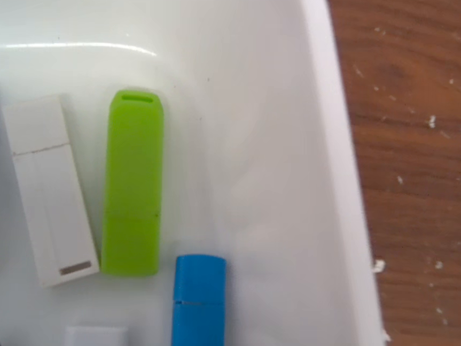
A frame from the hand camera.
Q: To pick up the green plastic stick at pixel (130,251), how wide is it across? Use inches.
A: About 0.7 in.
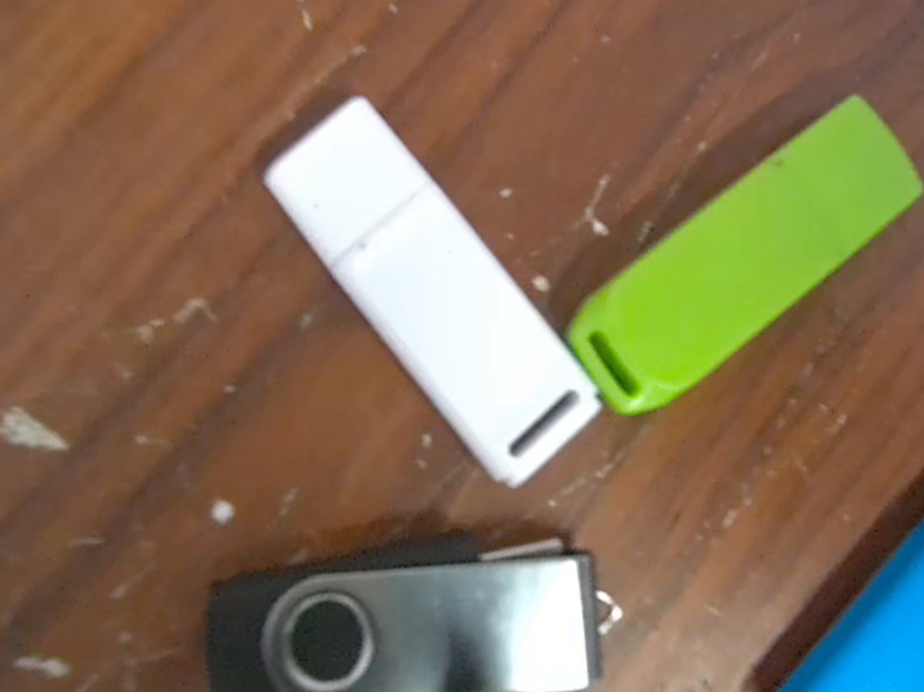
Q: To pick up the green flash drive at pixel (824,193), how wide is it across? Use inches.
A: About 0.7 in.
